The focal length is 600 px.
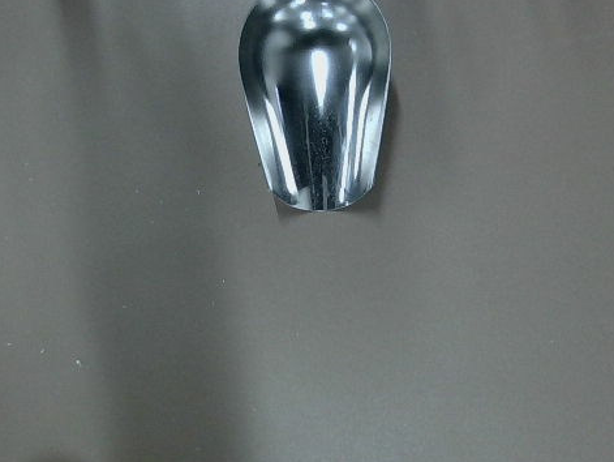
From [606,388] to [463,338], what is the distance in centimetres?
9.5

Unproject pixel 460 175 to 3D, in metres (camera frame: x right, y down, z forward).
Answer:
(0.103, -0.037, 0.405)

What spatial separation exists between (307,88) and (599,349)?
25.2cm

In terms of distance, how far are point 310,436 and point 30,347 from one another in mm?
201

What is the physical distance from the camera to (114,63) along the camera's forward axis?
42.0cm

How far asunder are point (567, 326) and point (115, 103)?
0.34m

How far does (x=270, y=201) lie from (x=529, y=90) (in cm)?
18.9

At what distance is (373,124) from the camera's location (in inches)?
15.05

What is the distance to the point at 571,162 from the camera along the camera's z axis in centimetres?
40.1

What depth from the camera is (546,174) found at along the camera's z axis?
40.2 cm

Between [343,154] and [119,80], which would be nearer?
[343,154]

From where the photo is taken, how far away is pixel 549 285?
400 millimetres

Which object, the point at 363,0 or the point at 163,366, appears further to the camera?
the point at 163,366

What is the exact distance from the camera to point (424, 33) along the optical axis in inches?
16.11

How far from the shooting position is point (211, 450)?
1.336 feet

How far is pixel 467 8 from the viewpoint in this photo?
40.8 cm

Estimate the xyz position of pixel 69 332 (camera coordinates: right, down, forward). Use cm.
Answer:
(-16.3, 7.0, 41.5)

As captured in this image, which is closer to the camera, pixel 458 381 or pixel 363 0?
pixel 363 0

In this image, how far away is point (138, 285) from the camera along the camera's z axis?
414mm

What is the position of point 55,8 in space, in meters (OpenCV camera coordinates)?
(-0.182, -0.161, 0.424)

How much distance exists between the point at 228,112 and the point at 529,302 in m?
0.24
